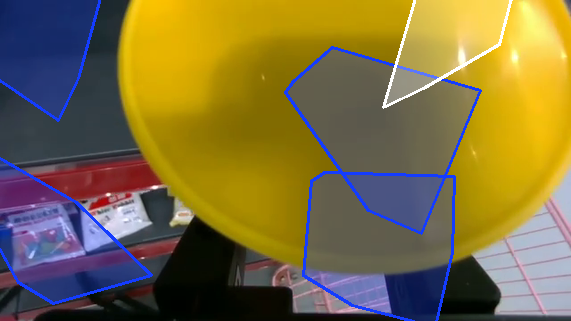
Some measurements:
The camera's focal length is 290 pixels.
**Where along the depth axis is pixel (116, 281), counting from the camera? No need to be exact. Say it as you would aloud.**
nine hundred forty-nine millimetres

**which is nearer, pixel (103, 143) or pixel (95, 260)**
pixel (103, 143)

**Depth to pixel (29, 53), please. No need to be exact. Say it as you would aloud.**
three hundred twenty millimetres

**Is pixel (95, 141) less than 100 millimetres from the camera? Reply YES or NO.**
NO

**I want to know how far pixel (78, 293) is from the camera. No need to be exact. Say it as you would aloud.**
nine hundred twenty-seven millimetres

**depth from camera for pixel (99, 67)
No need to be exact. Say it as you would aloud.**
three hundred twenty-five millimetres

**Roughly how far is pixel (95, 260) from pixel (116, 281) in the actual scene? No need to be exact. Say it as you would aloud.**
three hundred eighty-eight millimetres

